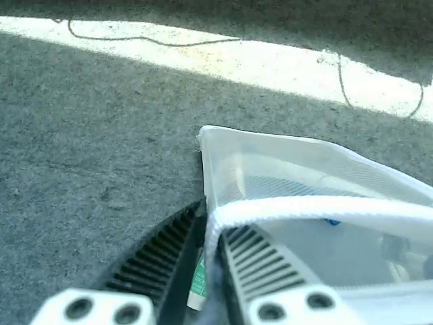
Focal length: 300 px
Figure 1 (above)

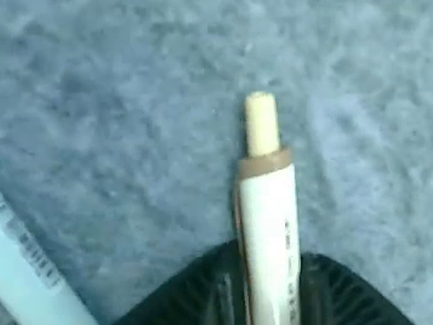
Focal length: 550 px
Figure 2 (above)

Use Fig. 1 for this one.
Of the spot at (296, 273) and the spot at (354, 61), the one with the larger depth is the spot at (354, 61).
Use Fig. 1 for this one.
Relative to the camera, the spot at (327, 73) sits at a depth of thirty-five centimetres.
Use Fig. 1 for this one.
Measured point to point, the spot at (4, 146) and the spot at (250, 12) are thirty-one centimetres apart.
